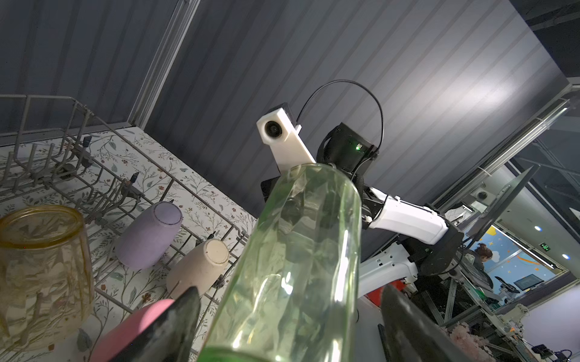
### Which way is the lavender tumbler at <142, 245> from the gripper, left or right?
Left

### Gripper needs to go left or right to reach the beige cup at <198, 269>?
Left

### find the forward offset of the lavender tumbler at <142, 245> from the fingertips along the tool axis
19.6cm

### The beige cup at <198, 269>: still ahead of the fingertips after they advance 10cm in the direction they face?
Yes

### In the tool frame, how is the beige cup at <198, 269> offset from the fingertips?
Left 15.6cm, down 19.4cm, forward 18.2cm

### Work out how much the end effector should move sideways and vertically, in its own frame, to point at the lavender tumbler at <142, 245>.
Left 24.9cm, down 15.7cm

